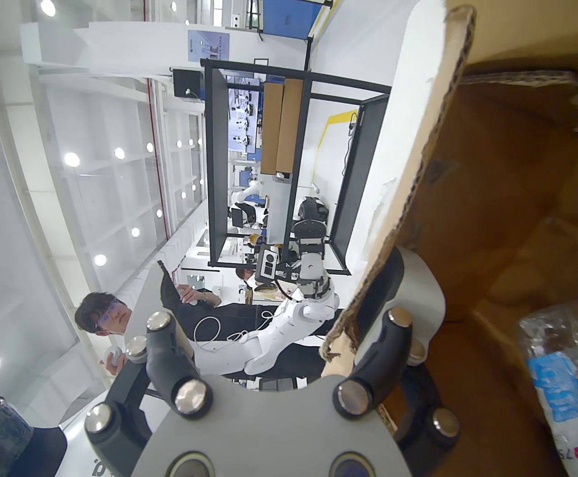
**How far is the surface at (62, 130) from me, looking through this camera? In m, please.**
about 3.148 m

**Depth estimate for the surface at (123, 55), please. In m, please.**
about 2.995 m

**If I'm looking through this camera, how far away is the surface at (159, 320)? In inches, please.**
about 3.1 in

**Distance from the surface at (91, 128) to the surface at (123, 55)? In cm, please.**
about 142.3 cm

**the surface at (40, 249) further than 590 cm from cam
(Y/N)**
N

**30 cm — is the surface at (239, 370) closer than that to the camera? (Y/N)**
N

